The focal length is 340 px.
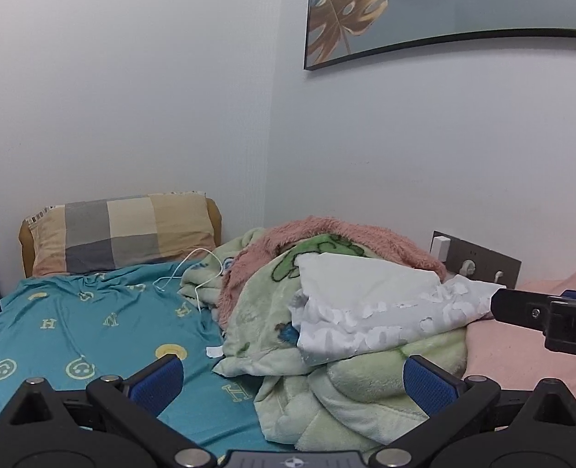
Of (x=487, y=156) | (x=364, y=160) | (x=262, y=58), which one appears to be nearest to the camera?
(x=487, y=156)

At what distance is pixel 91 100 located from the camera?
1.187 m

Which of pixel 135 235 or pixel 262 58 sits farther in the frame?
pixel 262 58

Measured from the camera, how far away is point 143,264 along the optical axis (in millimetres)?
1073

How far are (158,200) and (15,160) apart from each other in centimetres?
68.5

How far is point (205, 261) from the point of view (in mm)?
1038

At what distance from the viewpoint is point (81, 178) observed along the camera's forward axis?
123.4 centimetres

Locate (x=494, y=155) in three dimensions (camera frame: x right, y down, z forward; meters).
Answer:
(0.465, -0.193, 0.668)

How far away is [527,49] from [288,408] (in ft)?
2.849

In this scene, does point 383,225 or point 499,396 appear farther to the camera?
point 383,225

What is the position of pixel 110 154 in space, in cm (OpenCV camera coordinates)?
(-73.7, -35.1, 127.8)

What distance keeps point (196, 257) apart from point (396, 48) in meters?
0.956

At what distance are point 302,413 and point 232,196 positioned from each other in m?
1.263

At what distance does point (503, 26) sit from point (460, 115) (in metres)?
0.266

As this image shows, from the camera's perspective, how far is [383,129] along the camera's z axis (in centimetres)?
98.1

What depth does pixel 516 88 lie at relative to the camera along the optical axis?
0.594 m

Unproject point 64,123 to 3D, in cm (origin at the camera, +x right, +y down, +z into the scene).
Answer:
(-91.5, -48.3, 115.0)

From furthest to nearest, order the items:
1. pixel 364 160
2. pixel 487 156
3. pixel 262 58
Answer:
pixel 262 58 → pixel 364 160 → pixel 487 156

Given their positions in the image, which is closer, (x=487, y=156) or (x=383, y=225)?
(x=487, y=156)

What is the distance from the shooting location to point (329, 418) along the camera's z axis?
1.358ft

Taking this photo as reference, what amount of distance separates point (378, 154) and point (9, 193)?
1.434 meters

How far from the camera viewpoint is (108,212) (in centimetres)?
114.1

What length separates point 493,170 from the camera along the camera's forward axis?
676 mm
